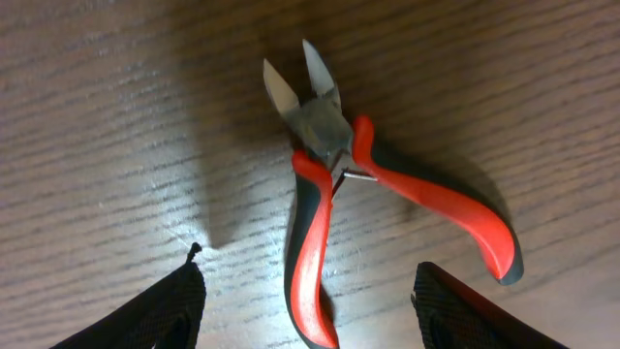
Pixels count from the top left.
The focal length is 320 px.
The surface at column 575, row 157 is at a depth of 103 millimetres.
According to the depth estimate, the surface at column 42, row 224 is 100 millimetres from the camera.
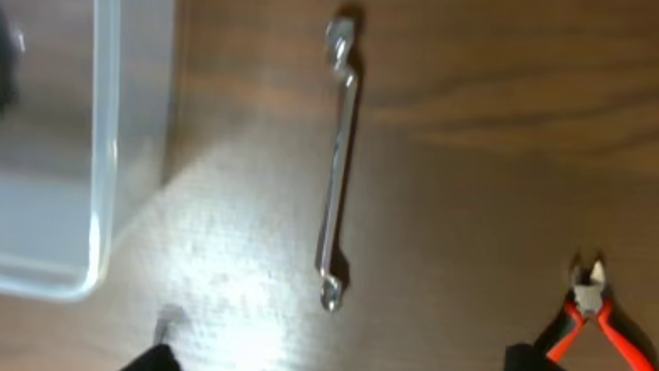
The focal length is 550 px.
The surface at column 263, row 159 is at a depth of 310 millimetres.
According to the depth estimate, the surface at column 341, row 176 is 307 millimetres from the camera.
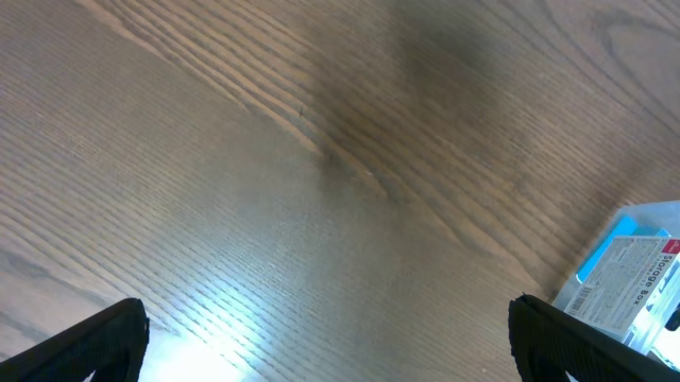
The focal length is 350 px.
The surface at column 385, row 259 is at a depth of 293 millimetres.
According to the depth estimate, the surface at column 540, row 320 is 76 millimetres from the camera.
